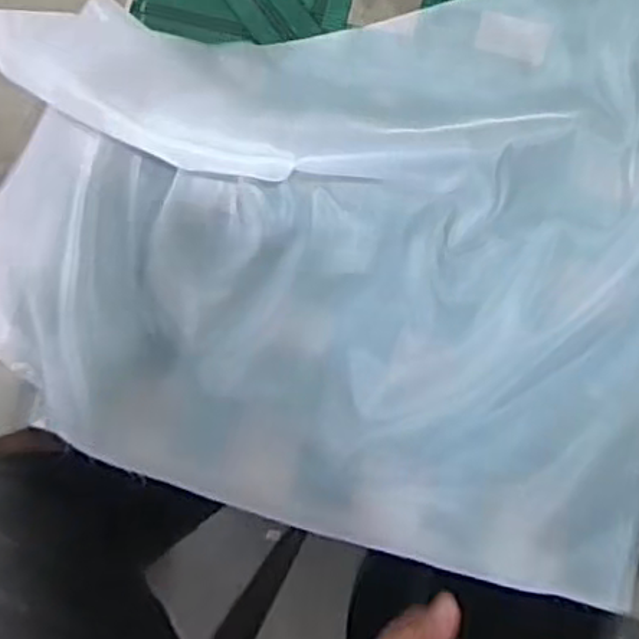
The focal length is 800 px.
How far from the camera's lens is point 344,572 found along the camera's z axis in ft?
3.542

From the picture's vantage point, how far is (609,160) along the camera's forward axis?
0.488 m

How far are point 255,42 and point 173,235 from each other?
0.148m

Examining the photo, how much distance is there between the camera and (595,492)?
0.527 meters

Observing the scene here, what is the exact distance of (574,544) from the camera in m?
0.533

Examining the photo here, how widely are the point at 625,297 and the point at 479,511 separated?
0.168 metres

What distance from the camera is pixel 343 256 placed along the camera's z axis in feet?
1.808

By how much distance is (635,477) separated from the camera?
0.519 m

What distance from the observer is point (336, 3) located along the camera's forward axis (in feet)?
1.799

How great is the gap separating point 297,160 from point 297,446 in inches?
7.68

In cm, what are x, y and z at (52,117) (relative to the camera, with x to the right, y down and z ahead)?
(-19.0, -14.9, 59.5)

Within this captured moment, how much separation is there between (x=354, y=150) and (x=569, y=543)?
0.936 feet

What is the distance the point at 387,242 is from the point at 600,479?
0.205m

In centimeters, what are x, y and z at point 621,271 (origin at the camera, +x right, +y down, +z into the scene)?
(19.6, -3.1, 50.5)

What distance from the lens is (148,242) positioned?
589 millimetres

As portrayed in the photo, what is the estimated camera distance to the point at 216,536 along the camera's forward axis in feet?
3.503

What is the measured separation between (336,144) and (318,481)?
8.94 inches

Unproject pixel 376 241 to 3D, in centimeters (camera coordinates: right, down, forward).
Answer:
(3.9, -5.4, 54.0)
